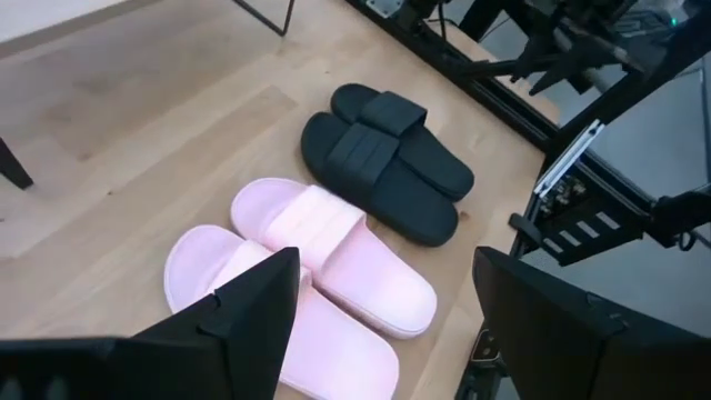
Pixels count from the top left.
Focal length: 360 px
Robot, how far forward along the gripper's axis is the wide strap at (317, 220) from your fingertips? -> 25.2 cm
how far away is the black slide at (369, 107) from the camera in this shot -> 49.3 cm
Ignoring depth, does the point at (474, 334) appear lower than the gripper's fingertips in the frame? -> yes
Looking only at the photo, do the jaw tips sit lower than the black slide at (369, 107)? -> yes
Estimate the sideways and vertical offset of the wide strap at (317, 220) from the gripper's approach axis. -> 5.4 cm left; 9.1 cm down
